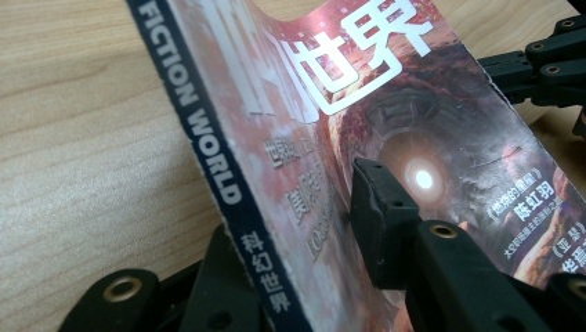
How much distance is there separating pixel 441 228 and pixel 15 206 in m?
0.12

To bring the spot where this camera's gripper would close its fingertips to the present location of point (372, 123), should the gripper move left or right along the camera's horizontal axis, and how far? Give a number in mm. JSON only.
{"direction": "right", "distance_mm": 27}

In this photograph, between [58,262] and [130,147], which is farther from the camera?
[130,147]

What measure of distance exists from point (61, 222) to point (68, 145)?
0.03 meters

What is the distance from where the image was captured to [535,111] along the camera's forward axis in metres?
0.21

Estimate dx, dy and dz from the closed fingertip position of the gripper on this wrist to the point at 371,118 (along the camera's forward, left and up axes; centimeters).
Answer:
(2.8, -2.7, 3.0)

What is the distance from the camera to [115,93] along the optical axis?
0.12 m

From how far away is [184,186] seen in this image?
0.11 m

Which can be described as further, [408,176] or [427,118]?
[427,118]

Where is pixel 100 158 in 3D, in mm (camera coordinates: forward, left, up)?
(104, 67, 3)

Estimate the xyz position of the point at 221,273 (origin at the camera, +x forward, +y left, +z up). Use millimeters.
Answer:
(61, 14, -22)

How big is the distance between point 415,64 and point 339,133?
0.07 metres

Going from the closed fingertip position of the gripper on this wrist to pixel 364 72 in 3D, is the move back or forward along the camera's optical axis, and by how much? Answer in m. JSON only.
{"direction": "forward", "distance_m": 0.043}

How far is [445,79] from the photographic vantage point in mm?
160

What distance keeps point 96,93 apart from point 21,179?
3.8 cm

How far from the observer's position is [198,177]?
113 mm

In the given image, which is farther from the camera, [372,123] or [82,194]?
[372,123]

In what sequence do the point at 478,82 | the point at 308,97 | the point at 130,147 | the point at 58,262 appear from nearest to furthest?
the point at 58,262, the point at 130,147, the point at 308,97, the point at 478,82

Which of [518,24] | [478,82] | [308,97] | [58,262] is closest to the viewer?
[58,262]

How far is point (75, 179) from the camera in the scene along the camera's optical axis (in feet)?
0.32

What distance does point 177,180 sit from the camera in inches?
4.32

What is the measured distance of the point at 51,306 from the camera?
8.4 centimetres

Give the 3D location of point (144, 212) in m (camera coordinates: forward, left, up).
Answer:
(0.102, 0.051, -0.016)

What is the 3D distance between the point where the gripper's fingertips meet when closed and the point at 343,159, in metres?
0.01

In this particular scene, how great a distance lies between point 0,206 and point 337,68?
140 mm

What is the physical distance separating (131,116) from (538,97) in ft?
0.64

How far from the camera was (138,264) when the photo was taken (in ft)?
0.31
